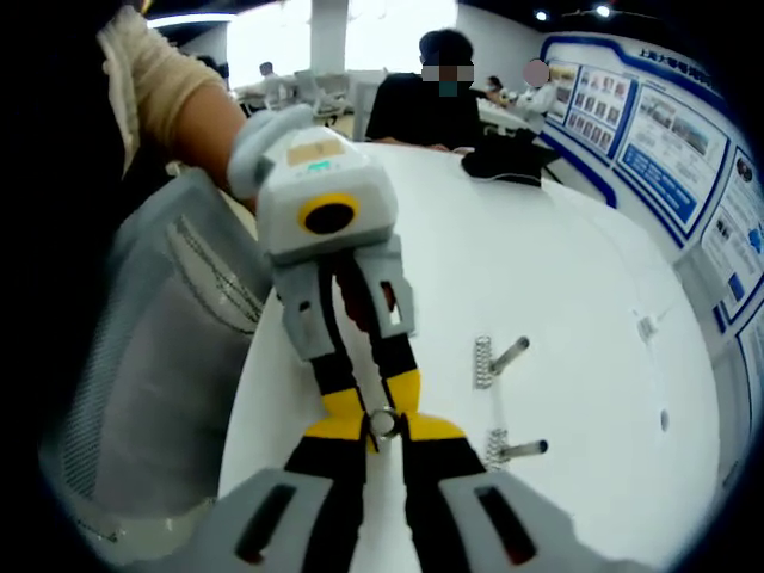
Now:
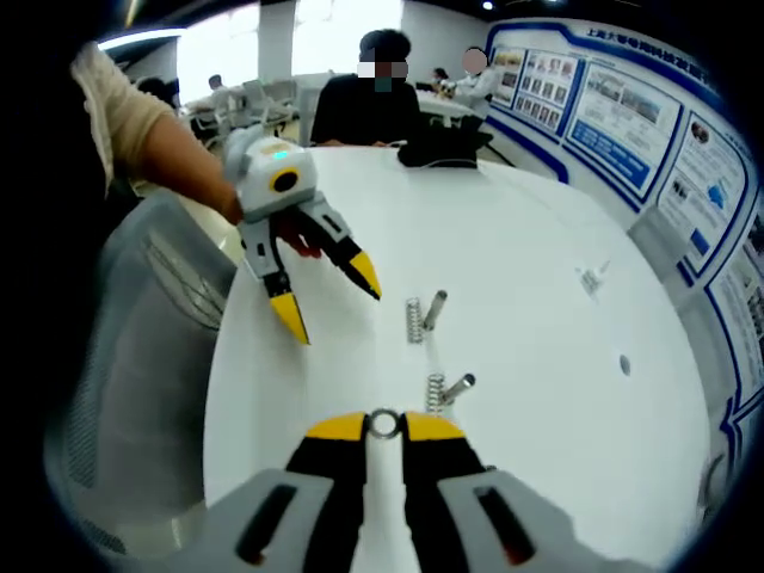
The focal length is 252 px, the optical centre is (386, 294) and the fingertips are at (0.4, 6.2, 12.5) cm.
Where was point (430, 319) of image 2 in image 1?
[500, 364]
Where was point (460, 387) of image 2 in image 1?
[528, 451]
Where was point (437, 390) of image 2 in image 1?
[496, 445]
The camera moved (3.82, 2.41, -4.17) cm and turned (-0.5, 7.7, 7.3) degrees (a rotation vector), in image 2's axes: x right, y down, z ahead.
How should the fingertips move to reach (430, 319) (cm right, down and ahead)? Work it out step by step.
Match in image 1: (500, 364)
Lens distortion: too large to triangulate
Estimated depth ≈ 26.7 cm
Right of the camera = (x − centre x) × depth ÷ focal length = (430 − 386) × 26.7 ÷ 252 = 4.7 cm
Down from the camera = (y − centre y) × depth ÷ focal length = (319 − 294) × 26.7 ÷ 252 = 2.6 cm
From the fingertips = (right, down, depth) − fingertips = (4.7, 2.6, 26.7) − (0.4, 6.2, 12.5) = (4.3, -3.6, 14.2) cm
Between the fingers? no
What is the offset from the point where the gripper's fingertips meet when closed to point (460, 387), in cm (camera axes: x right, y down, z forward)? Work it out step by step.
Match in image 1: (528, 451)
Lens distortion: too large to triangulate
Estimated depth ≈ 19.4 cm
Right of the camera ≈ 6.2 cm
Down from the camera ≈ 7.8 cm
From the fingertips = (right, down, depth) − fingertips = (6.2, 7.8, 19.4) − (0.4, 6.2, 12.5) = (5.8, 1.6, 6.9) cm
Between the fingers? no
